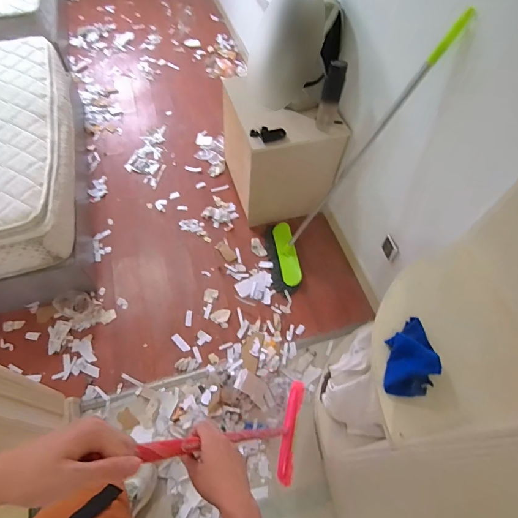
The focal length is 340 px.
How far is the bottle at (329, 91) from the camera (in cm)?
141.7
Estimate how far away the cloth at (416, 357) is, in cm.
79.5
